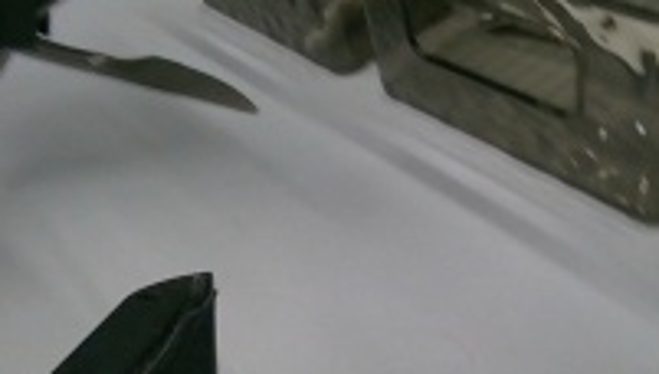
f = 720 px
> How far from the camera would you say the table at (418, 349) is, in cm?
21.8 cm.
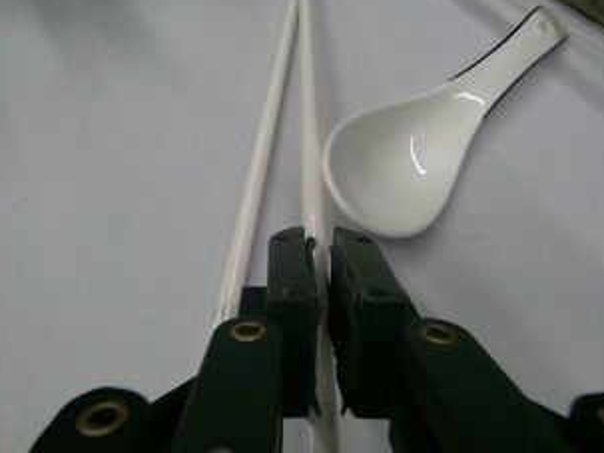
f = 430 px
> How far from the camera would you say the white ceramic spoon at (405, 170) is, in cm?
15.3 cm.
